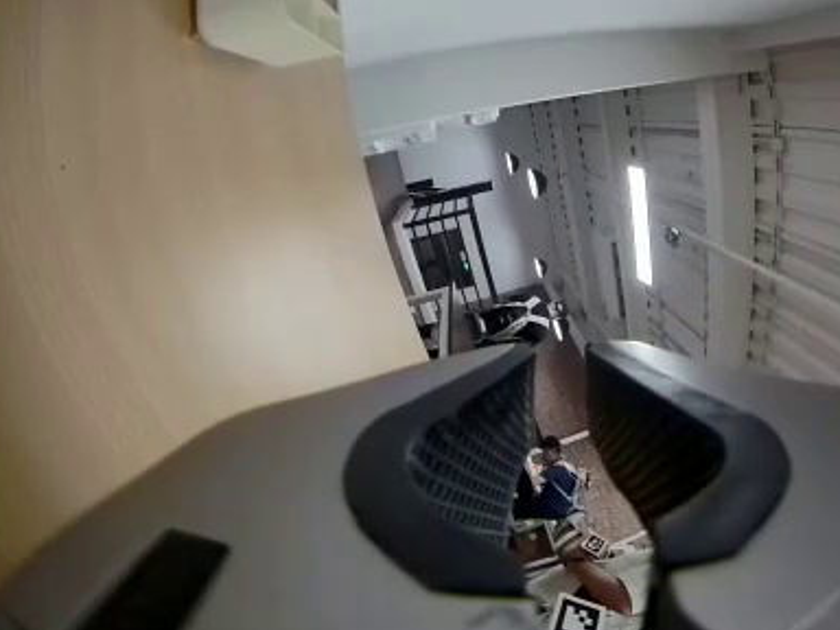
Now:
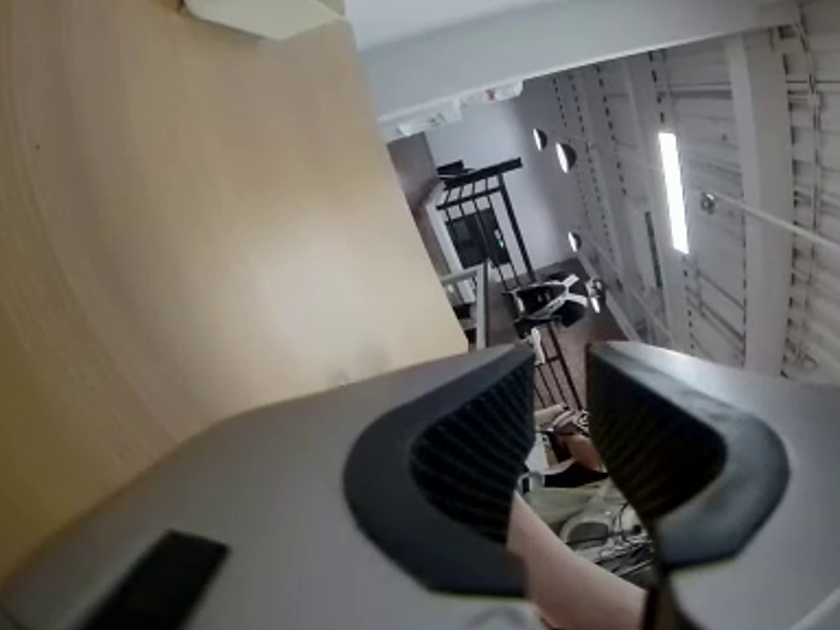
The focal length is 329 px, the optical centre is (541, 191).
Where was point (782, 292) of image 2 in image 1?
[742, 325]
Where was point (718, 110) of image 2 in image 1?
[686, 147]
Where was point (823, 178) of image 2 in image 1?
[783, 217]
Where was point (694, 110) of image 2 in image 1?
[663, 146]
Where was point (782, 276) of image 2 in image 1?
[742, 310]
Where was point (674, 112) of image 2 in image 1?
[644, 147]
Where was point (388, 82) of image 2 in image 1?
[371, 98]
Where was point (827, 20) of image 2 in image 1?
[794, 70]
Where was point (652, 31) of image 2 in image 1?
[630, 71]
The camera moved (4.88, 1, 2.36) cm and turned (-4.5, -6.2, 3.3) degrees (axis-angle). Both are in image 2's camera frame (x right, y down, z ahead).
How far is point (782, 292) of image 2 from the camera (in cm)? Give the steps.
In image 1: (742, 325)
Lens distortion: too large to triangulate
Estimated depth ~ 233.0 cm
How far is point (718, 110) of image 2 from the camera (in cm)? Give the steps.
In image 1: (686, 147)
Lens distortion: too large to triangulate
Estimated depth ~ 260.5 cm
